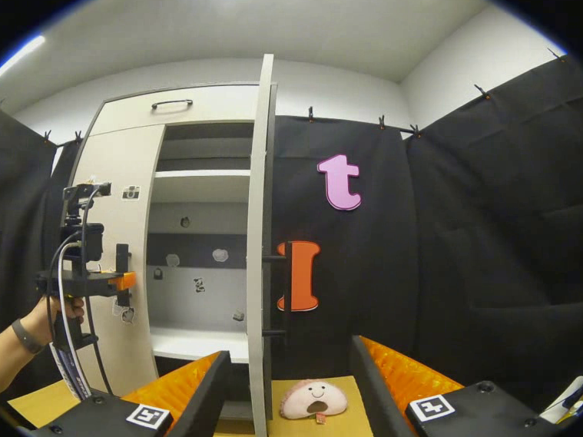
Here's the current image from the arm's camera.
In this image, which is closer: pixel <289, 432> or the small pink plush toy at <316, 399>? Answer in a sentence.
The closer one is pixel <289, 432>.
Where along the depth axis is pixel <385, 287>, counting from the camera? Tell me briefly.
Roughly 65.0 centimeters from the viewpoint.
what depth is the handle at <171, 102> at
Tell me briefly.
Close to 37.8 centimeters.
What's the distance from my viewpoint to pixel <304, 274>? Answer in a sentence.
I'd say 66.1 centimeters.
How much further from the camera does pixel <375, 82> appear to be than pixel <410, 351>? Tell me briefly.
56.1 centimeters.
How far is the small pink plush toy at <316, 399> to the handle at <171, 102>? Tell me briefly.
Estimated: 72.3 centimeters.
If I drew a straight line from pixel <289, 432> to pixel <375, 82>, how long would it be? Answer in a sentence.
It comes to 168.0 centimeters.
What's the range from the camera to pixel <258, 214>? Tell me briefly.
17.2 centimeters, roughly.
